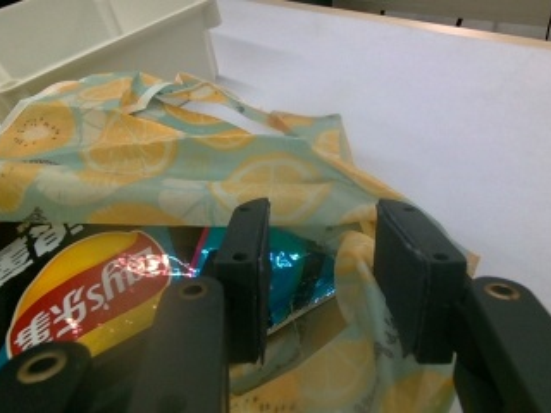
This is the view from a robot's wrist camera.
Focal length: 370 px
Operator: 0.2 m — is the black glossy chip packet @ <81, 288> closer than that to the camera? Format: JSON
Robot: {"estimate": true}
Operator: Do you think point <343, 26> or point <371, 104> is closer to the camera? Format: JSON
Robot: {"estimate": "point <371, 104>"}
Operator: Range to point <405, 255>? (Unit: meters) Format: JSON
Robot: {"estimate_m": 0.081}
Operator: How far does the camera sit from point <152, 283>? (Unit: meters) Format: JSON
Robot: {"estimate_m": 0.128}
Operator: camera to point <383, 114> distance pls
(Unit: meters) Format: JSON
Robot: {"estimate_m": 0.290}
